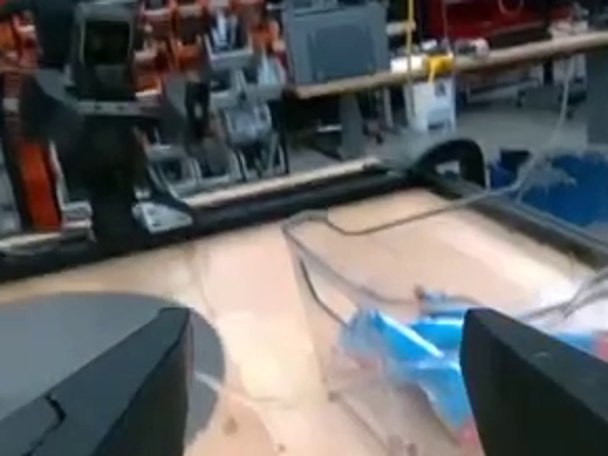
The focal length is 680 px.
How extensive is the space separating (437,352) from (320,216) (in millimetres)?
328

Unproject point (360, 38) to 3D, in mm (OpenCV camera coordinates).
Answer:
(196, -671, 2405)

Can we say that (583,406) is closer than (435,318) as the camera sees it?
Yes

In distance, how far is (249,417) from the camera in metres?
0.384

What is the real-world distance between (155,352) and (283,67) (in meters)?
2.373

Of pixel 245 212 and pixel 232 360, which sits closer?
pixel 232 360

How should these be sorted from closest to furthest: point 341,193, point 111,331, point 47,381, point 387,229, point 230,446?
point 230,446
point 47,381
point 111,331
point 387,229
point 341,193

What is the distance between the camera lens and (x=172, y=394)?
87 millimetres

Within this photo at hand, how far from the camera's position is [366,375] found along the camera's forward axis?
417mm

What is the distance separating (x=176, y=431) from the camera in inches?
3.58

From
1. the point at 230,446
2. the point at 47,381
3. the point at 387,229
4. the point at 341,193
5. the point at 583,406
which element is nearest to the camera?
the point at 583,406

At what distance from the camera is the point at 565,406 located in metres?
0.078

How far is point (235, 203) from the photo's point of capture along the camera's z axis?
2.429 ft

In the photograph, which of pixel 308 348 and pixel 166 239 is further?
pixel 166 239

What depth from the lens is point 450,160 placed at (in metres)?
0.837

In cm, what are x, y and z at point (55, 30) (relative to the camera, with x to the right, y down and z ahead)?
(-21.3, -16.8, 56.1)

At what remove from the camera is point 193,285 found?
562 mm

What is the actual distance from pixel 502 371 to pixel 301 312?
0.411 meters

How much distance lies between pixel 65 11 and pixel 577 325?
467 mm

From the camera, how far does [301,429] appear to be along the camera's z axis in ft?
1.218

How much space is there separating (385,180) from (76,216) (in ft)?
1.120

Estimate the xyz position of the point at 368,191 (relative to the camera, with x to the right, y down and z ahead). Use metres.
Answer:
(0.070, -0.041, 0.754)

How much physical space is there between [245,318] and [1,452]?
44.1 centimetres
